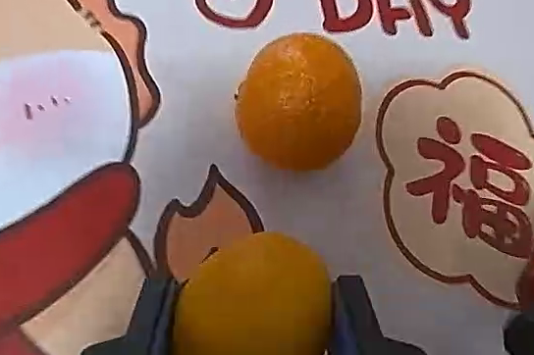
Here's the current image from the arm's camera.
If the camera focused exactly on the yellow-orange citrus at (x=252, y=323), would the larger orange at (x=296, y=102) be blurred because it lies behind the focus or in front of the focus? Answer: Behind the focus
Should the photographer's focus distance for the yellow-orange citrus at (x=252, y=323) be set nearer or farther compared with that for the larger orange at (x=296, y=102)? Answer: Nearer
